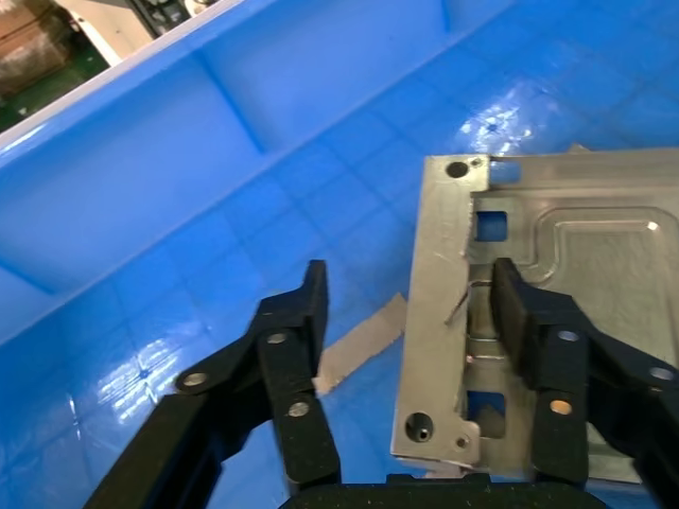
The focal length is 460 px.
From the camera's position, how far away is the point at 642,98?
10.25 inches

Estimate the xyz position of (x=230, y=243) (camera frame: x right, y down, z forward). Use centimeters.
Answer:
(-7.0, -0.7, 30.8)

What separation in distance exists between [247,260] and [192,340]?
2.27 inches

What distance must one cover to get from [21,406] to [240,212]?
0.573 ft

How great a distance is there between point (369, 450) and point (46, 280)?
24.0cm

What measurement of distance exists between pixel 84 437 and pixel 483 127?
0.295 m

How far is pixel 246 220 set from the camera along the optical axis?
1.033 ft

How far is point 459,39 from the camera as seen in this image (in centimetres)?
34.6

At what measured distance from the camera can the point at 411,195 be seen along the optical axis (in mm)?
279

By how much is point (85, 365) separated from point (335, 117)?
231 mm

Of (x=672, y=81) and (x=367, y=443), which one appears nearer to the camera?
(x=367, y=443)

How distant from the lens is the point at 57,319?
32.3cm

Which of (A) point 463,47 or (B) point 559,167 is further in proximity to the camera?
(A) point 463,47

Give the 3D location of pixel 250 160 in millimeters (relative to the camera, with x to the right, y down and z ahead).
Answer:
(-61, -65, 328)

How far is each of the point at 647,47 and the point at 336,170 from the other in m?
0.216

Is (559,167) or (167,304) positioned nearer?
(559,167)

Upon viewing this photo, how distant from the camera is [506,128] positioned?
283 mm

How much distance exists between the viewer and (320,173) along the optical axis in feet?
1.039

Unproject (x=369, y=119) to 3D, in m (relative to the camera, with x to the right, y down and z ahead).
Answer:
(0.022, -0.097, 0.332)

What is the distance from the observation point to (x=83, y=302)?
324mm

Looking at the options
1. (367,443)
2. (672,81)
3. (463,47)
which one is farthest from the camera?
(463,47)

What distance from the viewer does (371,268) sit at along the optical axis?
25.8 cm

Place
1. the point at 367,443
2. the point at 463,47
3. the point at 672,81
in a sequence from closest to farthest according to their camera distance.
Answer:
1. the point at 367,443
2. the point at 672,81
3. the point at 463,47
